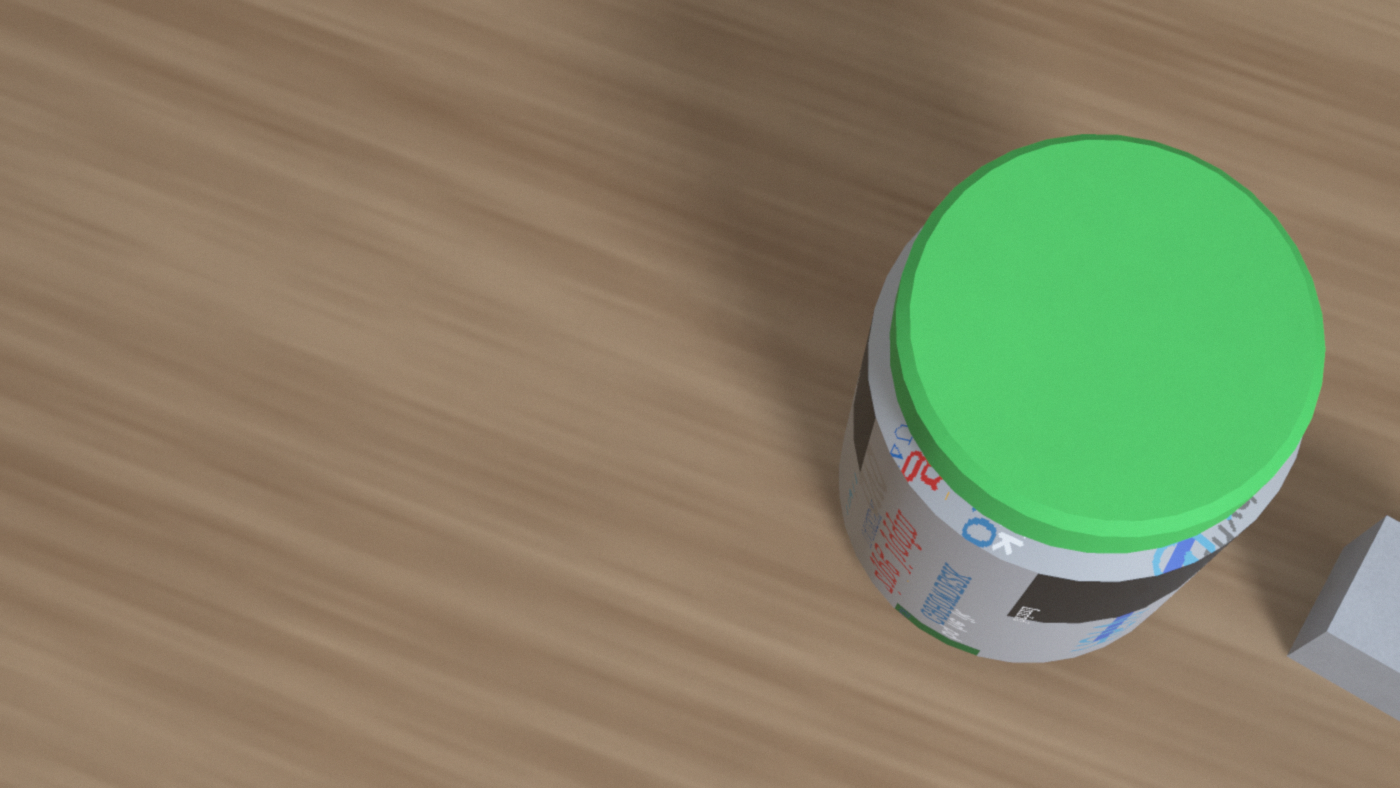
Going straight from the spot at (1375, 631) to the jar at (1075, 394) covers 10cm.
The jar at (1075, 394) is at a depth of 30cm.
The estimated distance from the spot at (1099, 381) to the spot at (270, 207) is 20cm.
